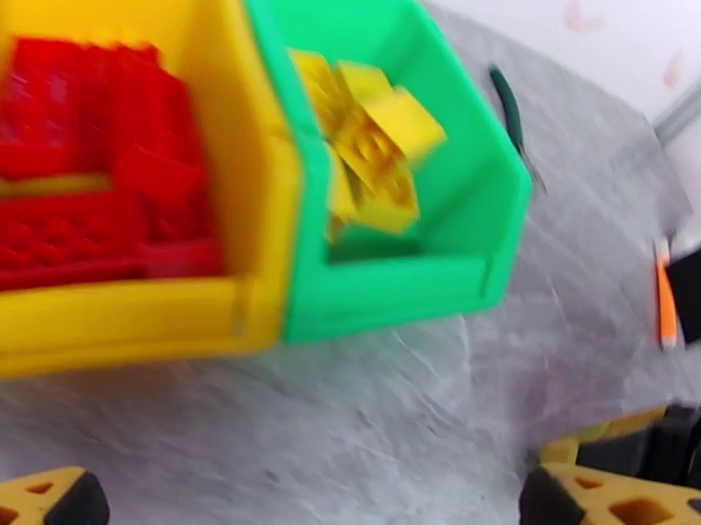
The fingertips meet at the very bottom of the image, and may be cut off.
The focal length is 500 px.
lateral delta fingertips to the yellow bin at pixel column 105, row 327 68 millimetres left
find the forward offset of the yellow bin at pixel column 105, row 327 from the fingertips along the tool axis 61 millimetres
